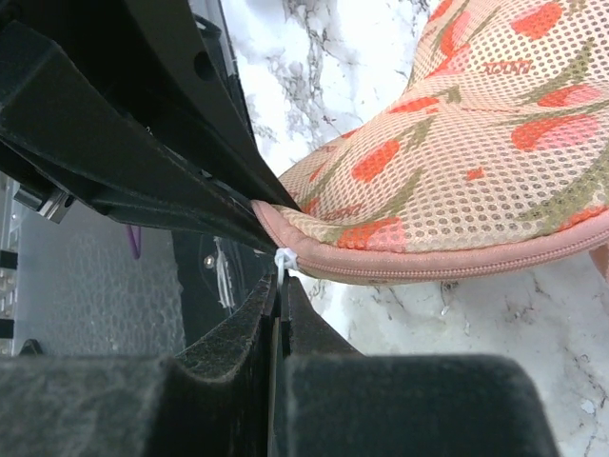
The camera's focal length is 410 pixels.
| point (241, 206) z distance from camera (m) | 0.15 |
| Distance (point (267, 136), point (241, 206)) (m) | 0.24 |
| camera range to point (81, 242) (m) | 0.55 |
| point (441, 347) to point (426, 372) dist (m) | 0.23 |
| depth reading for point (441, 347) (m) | 0.25 |
